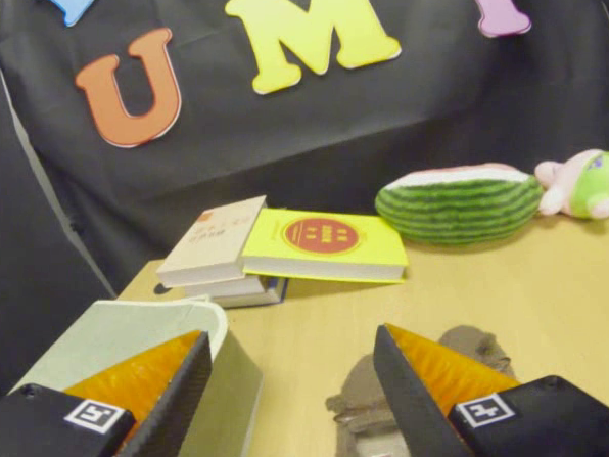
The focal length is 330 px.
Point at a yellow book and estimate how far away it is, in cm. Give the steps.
Pixel: (326, 245)
Edges: (247, 241), (405, 251)
Size in the image = √((405 − 247)² + (251 − 241)²) = 158 px
Physical size ≈ 27.5 cm
Depth = focal length × physical size / size in the image = 330 × 27.5 / 158 = 57.4 cm
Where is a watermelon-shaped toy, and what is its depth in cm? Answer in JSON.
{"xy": [463, 204], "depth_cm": 49.7}
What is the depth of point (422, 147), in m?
0.77
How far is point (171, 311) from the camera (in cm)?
35.9
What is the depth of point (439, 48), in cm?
66.0
